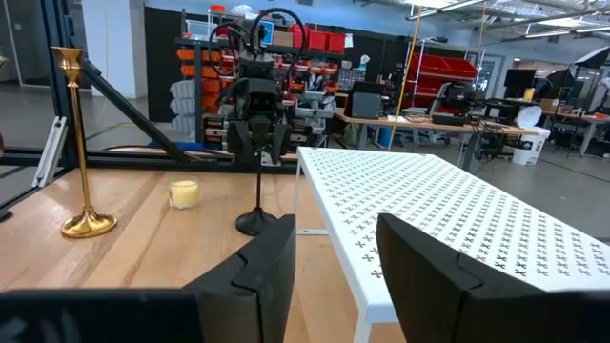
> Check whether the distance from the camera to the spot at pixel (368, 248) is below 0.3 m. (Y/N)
Y
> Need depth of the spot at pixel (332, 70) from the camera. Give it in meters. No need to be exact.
Close to 2.44 m.
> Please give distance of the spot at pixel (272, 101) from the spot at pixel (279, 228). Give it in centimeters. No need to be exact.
That's roughly 43 cm.
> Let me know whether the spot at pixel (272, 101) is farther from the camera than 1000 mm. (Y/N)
N
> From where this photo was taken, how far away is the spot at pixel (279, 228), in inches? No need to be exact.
It's about 4 in away.
